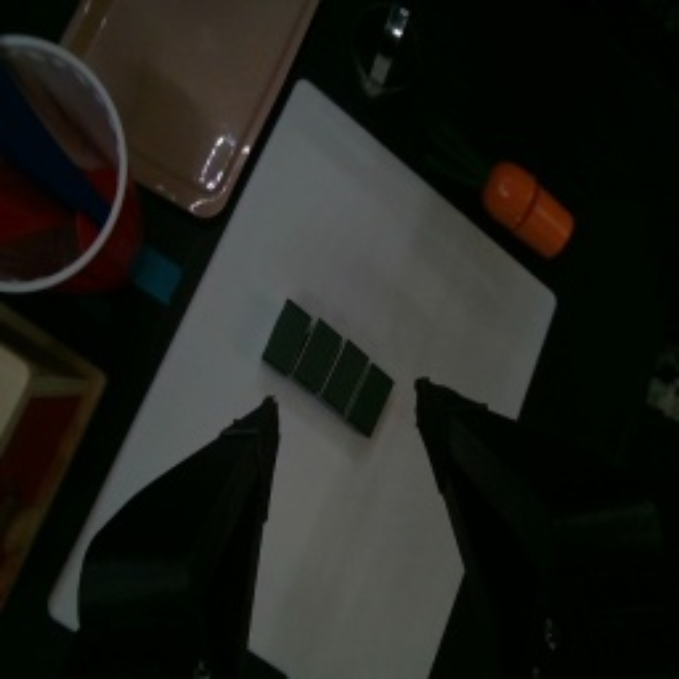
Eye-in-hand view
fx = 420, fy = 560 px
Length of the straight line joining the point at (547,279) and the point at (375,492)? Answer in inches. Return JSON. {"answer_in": 7.7}
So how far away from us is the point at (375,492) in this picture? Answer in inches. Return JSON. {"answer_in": 12.4}
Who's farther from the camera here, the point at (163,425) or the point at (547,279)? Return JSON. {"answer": "point at (547,279)"}
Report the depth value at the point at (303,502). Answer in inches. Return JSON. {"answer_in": 12.1}
